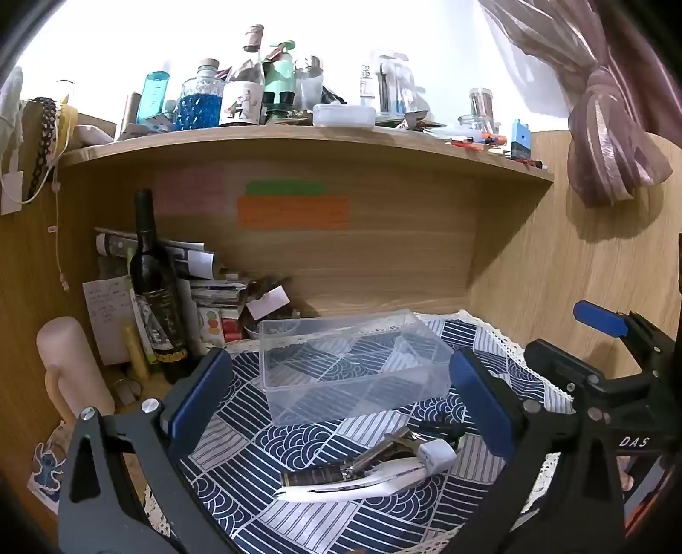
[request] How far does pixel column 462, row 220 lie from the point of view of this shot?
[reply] 54.3 cm, roughly.
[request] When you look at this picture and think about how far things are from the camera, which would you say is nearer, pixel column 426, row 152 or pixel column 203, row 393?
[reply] Pixel column 203, row 393 sits closer.
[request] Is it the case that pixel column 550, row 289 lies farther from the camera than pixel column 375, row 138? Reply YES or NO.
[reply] YES
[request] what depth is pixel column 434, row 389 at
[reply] 32.7 cm, roughly.
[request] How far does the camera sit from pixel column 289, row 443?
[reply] It's roughly 25.7 cm from the lens.
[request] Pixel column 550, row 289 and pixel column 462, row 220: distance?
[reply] Best guess: 26.0 cm.
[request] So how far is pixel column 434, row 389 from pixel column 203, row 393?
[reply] approx 33.1 cm
